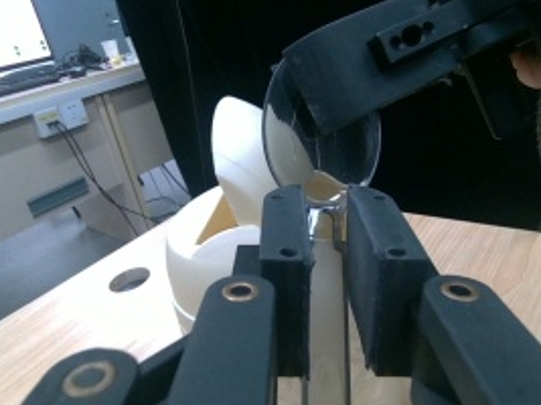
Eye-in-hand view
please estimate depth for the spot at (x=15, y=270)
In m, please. Around 1.849 meters.
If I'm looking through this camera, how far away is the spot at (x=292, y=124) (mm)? Around 104 millimeters.
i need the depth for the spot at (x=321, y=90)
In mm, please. Around 108 millimeters.
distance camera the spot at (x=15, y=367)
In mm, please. Around 427 millimeters.
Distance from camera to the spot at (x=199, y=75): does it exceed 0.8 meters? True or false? True.
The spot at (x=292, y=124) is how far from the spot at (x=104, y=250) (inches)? Around 75.1 inches.
